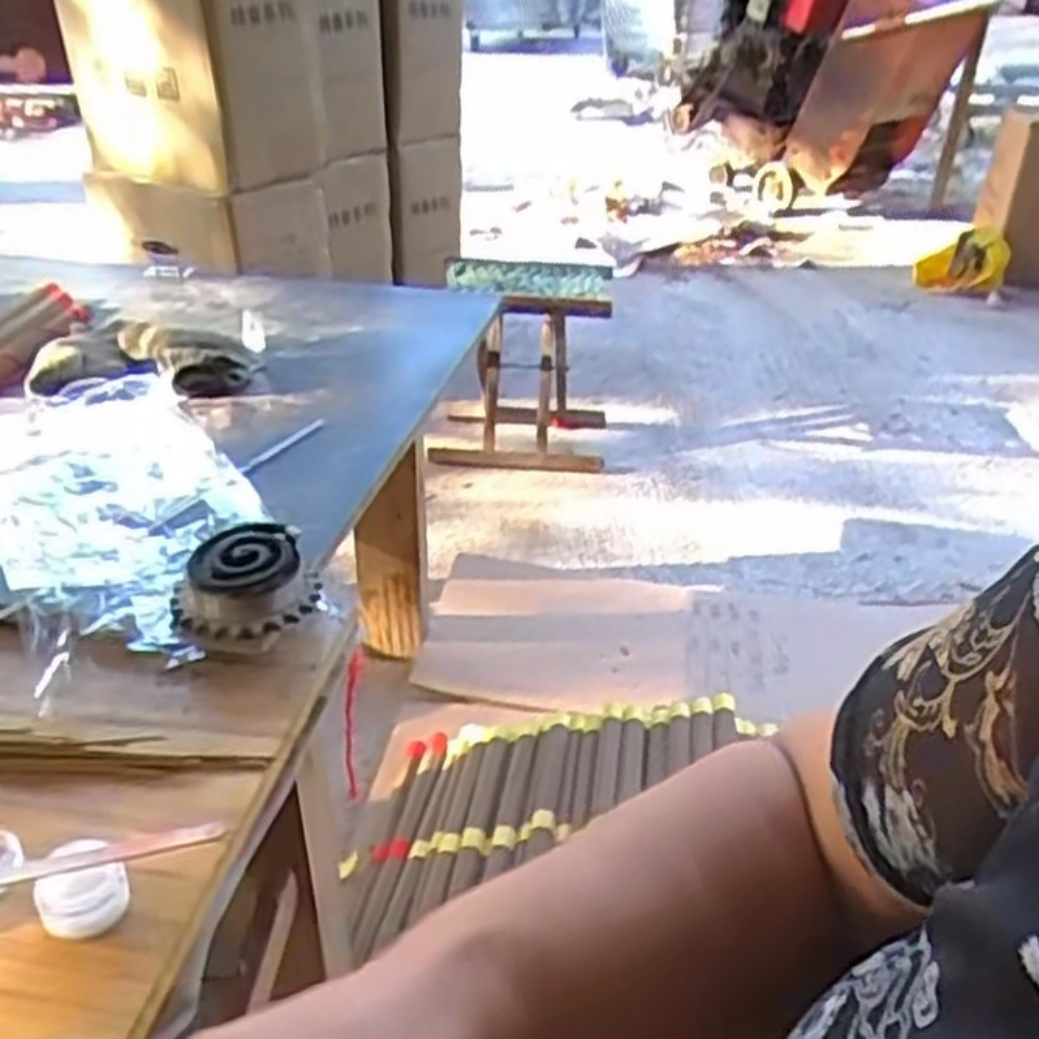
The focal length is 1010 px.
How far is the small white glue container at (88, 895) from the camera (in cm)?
45.1
